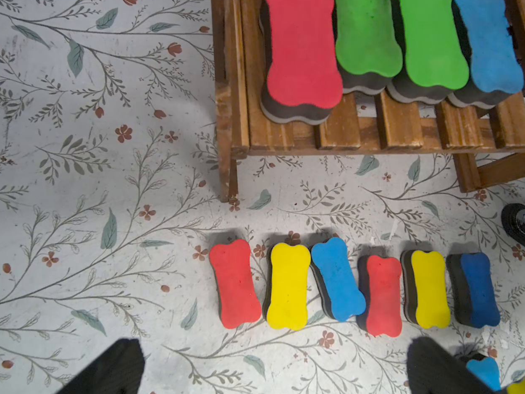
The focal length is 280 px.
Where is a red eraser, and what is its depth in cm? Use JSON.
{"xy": [229, 258], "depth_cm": 25.5}
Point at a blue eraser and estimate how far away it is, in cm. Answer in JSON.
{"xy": [342, 298], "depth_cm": 26.7}
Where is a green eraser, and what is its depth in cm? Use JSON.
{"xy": [367, 48], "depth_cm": 14.8}
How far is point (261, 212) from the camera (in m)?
0.29
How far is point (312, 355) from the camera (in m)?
0.27
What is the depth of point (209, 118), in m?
0.30
